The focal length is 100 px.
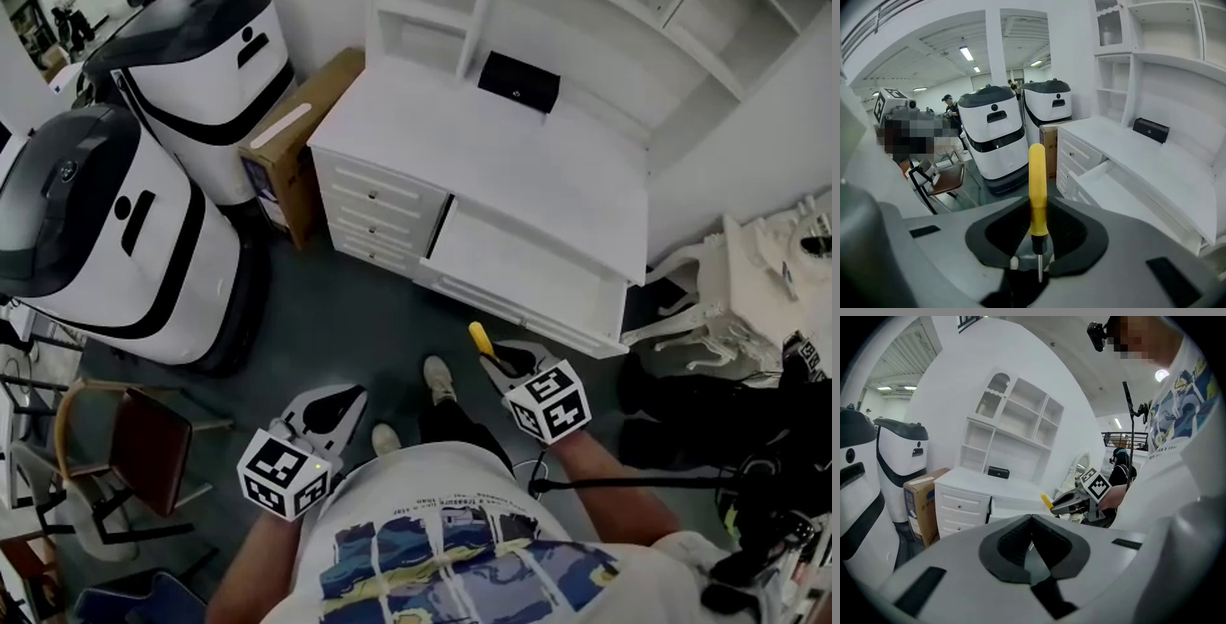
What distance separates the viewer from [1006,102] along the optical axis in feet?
2.503

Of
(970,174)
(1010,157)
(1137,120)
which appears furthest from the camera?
(970,174)

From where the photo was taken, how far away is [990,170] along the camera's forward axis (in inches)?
37.93

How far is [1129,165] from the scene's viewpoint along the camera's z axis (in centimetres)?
31.2

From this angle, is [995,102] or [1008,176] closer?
[995,102]

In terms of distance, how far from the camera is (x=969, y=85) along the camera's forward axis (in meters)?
3.971

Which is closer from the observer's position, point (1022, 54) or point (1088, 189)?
point (1088, 189)

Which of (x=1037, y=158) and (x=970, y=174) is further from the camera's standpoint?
(x=970, y=174)

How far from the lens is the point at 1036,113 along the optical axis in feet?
3.398

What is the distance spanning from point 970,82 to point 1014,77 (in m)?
2.136

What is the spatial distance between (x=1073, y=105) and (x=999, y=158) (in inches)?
44.53

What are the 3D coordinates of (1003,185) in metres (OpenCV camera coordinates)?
(-0.304, 0.328, 1.045)

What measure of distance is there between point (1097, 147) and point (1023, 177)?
86.7cm

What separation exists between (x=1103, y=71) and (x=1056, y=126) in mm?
600

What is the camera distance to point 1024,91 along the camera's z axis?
3.433ft

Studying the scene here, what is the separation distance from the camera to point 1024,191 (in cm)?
112.1

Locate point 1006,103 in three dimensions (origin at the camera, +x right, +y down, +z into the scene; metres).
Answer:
(-0.216, -0.393, 0.767)

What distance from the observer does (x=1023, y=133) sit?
1.023 metres

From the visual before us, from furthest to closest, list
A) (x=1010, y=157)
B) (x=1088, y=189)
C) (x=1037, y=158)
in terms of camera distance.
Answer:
(x=1010, y=157), (x=1088, y=189), (x=1037, y=158)

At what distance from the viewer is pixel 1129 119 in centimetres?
54.7

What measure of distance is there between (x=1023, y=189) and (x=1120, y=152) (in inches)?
39.05

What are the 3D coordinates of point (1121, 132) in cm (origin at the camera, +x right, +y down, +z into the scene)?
(54.8, -12.9, 52.1)

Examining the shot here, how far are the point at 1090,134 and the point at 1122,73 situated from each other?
633 millimetres
